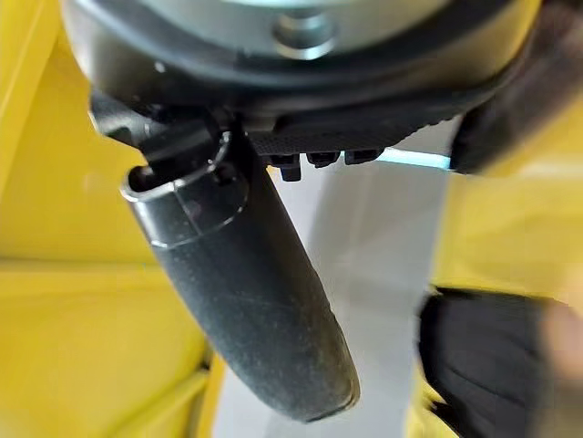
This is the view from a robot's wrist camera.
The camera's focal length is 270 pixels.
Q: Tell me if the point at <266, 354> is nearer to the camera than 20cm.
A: Yes
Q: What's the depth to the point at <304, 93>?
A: Looks like 5.1cm.
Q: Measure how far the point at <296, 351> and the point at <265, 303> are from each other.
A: Just about 1.8cm.
